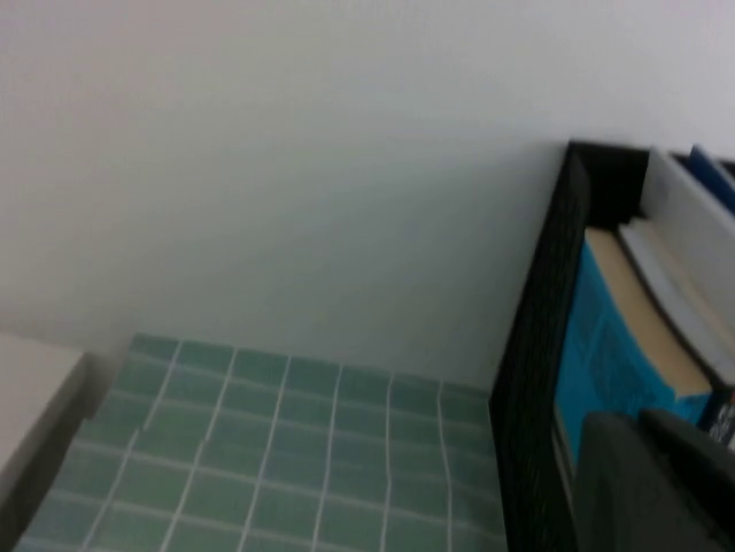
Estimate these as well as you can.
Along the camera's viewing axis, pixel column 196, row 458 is 57.0 cm out.
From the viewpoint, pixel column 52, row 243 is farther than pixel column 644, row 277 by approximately 21.0 cm.
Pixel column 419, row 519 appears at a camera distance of 56.5 cm.
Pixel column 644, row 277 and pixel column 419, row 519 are 26.6 cm apart.
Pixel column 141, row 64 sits 55.6 cm from the camera.
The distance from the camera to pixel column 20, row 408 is 59.2 cm.
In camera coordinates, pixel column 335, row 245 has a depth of 64.5 cm.
